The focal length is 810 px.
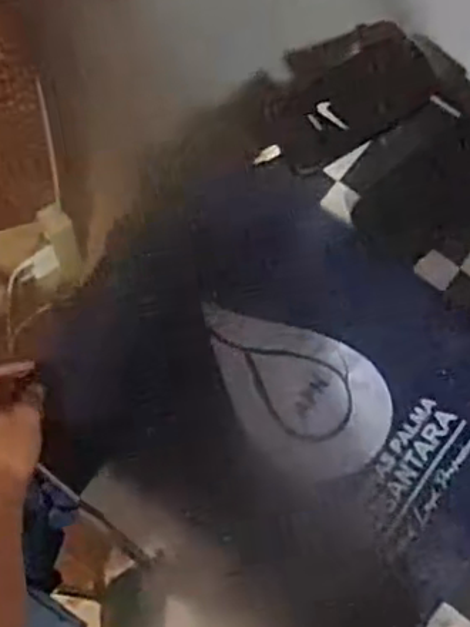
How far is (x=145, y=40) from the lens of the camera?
1191 millimetres

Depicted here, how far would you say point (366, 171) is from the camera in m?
0.788

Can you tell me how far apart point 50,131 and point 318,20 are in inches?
20.73

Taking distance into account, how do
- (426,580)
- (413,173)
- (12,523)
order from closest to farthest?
(12,523), (426,580), (413,173)

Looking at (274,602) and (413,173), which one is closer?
(274,602)

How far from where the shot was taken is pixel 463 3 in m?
0.831

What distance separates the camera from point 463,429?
714mm

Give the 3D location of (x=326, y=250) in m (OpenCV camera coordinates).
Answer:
(0.085, -0.058, 0.768)

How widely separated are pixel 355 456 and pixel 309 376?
3.14 inches

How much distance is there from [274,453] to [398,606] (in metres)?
0.161

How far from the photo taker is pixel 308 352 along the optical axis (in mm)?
726

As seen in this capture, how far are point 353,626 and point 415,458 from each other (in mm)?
151

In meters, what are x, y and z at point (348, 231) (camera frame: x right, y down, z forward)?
(0.104, -0.075, 0.766)

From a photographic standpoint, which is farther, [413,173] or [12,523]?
[413,173]

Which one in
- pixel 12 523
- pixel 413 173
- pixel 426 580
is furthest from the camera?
pixel 413 173

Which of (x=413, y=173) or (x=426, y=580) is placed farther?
(x=413, y=173)

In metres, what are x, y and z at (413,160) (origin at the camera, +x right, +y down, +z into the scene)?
(0.170, -0.145, 0.797)

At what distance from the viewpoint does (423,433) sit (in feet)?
2.333

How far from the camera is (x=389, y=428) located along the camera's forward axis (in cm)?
71.0

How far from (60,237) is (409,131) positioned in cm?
83.7

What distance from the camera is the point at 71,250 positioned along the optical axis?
4.904ft

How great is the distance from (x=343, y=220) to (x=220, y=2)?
45.8cm

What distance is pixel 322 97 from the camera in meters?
0.800
